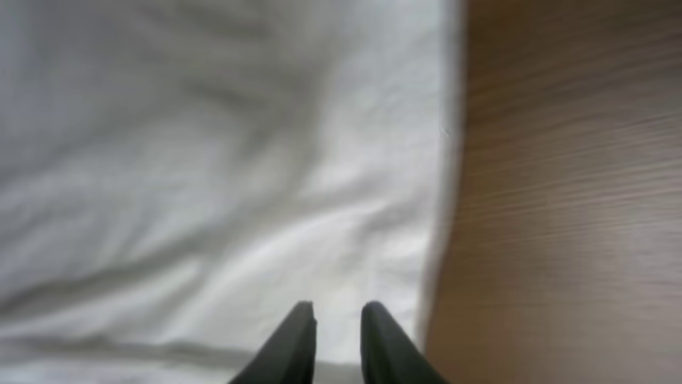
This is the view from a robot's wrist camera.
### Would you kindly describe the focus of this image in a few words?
Blurry and soft throughout

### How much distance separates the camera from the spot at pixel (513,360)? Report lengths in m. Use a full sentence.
The spot at pixel (513,360) sits 0.150 m from the camera.

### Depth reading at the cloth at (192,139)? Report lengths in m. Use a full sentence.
Measured from the camera, the cloth at (192,139) is 0.151 m away.

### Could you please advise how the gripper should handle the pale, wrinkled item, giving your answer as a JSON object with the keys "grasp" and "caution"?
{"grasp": "pinch gently at an edge or a raised fold", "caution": "move slowly to avoid snagging or bunching it"}

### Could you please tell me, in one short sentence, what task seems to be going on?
The gripper seems to be handling or getting ready to handle a piece of fabric, perhaps to fold or smooth it.

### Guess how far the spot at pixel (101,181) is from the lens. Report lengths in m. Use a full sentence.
From the lens, the spot at pixel (101,181) is about 0.179 m away.

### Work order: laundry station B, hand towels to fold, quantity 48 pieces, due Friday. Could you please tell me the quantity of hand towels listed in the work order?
48 pieces

